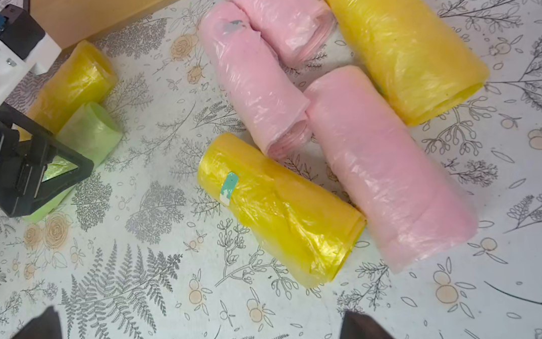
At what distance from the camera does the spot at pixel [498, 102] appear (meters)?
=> 0.292 meters.
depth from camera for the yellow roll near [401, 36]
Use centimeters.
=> 27.1 centimeters.
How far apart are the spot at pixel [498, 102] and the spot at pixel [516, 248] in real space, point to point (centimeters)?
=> 9.7 centimeters.
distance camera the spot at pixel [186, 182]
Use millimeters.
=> 339 millimeters.
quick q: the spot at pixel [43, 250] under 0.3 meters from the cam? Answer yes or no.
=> No.
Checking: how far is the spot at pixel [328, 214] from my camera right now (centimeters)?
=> 26.0 centimeters.
